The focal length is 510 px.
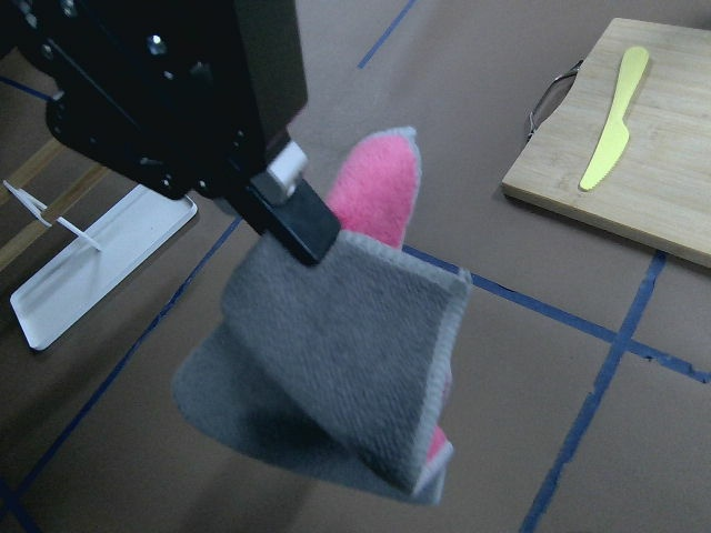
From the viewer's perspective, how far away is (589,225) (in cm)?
44.4

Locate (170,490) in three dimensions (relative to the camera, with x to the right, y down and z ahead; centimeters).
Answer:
(-16.0, 19.4, 44.2)

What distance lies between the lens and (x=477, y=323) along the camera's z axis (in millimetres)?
430

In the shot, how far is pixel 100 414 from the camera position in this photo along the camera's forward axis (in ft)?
1.659

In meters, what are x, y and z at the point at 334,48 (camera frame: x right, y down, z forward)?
(-0.030, -0.292, 0.693)

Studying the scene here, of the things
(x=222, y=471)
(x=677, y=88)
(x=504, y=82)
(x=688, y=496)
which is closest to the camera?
(x=688, y=496)

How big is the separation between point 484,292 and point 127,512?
0.363 metres

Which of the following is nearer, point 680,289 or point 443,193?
point 680,289

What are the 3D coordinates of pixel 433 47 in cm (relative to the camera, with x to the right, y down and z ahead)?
(9.4, -26.7, 63.0)

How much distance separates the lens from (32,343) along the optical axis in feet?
1.909

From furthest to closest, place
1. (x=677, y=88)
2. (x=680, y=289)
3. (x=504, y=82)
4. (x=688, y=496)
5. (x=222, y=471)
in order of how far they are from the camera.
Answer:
1. (x=504, y=82)
2. (x=677, y=88)
3. (x=222, y=471)
4. (x=680, y=289)
5. (x=688, y=496)

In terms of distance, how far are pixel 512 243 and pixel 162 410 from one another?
359 millimetres

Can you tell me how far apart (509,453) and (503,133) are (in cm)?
31.4

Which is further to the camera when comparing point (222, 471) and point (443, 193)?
point (443, 193)

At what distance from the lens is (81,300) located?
1.949 ft

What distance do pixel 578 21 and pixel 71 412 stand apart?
686 mm

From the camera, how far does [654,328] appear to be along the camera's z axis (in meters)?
0.385

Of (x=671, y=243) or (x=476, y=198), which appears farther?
(x=476, y=198)

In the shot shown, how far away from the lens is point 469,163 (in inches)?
20.48

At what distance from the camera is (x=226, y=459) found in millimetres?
439

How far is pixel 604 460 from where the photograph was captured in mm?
352

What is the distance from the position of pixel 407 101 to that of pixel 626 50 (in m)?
0.228

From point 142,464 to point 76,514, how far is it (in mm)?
73
